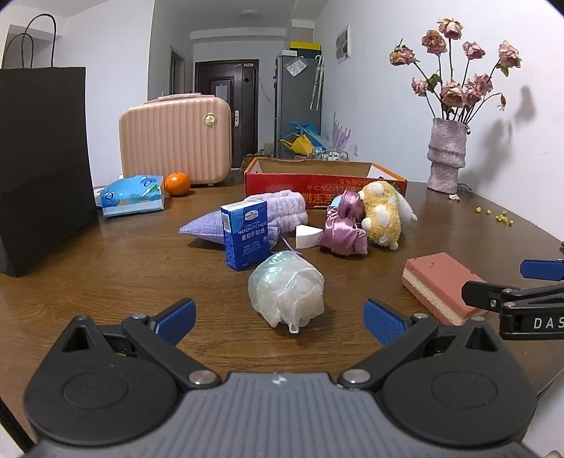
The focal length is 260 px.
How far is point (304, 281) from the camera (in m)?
0.199
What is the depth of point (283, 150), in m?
3.125
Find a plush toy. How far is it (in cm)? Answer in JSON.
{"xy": [382, 220], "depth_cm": 33.9}
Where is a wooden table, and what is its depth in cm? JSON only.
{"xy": [105, 282], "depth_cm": 26.7}
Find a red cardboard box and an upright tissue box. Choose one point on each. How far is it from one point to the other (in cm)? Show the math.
Red cardboard box: at (324, 179), depth ≈ 48.4 cm
Upright tissue box: at (245, 232), depth ≈ 29.7 cm
Offset in the image plane ≈ 15.9 cm
Depth offset = 48.4 − 29.7 = 18.7 cm
Distance = √(offset in the image plane² + depth offset²) = √(15.9² + 18.7²) = 24.5 cm
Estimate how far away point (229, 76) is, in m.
4.107
